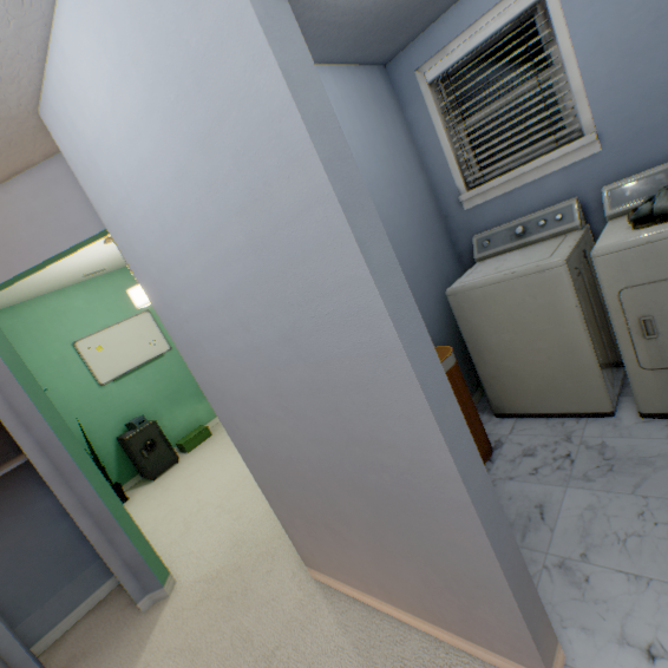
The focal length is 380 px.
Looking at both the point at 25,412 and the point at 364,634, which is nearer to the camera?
the point at 364,634

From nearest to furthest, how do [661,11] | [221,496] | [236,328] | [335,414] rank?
1. [335,414]
2. [236,328]
3. [661,11]
4. [221,496]

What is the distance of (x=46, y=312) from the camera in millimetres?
4337

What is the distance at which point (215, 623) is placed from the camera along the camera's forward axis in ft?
6.54

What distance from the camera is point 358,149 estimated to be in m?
2.41

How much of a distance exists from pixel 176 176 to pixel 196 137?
0.18m

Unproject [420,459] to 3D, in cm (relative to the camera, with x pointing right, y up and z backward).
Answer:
(24, -35, -105)

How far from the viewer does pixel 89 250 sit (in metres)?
3.57

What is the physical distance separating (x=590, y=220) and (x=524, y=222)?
0.37m

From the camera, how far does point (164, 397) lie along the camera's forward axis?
5.06 metres

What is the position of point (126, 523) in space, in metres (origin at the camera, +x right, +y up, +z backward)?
(-1.30, -1.19, -2.31)

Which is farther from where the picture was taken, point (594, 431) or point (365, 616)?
point (594, 431)

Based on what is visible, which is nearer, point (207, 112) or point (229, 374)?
point (207, 112)

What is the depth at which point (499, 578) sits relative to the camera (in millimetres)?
1072

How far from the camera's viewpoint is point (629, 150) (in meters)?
2.21

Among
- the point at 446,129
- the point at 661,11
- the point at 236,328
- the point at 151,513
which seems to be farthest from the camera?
the point at 151,513

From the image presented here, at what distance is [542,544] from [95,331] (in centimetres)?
500

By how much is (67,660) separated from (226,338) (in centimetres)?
248

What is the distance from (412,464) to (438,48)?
2.71 m

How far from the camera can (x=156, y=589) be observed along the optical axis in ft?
7.72

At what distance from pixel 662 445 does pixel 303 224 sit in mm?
2049

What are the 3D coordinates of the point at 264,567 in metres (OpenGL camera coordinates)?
(-0.42, -1.42, -2.24)

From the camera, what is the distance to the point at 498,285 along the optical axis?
221 centimetres
